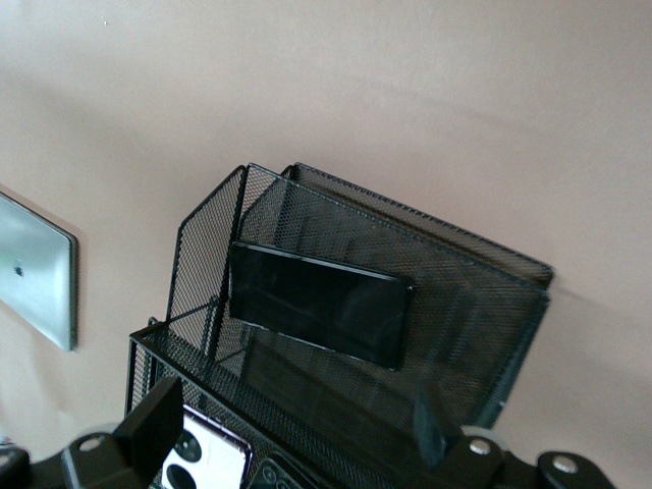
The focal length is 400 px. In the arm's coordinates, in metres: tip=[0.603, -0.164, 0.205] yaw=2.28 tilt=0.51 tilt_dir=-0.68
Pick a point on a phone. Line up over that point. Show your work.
Phone: at (209, 457)
Spot straight below the gripper: (425, 274)
Offset right in the image ≈ -0.127 m
Offset up in the image ≈ -0.128 m
Image right, in the arm's axes = (cos(yaw), sin(yaw)) = (cos(2.28), sin(2.28)) = (-0.651, 0.759)
Image up, in the arm's axes = (-sin(yaw), cos(yaw)) = (-0.759, -0.651)
Move = offset right × image right + offset up × image up = -0.127 × (-0.651, 0.759) + (-0.128) × (-0.759, -0.651) = (0.180, -0.013) m
Target = tip + move = (0.603, -0.164) + (0.180, -0.013) = (0.783, -0.177) m
Distance to move = √(0.180² + (-0.013)²) = 0.180 m
Lined up already (within 0.02 m)? 0.180 ≥ 0.02, so no
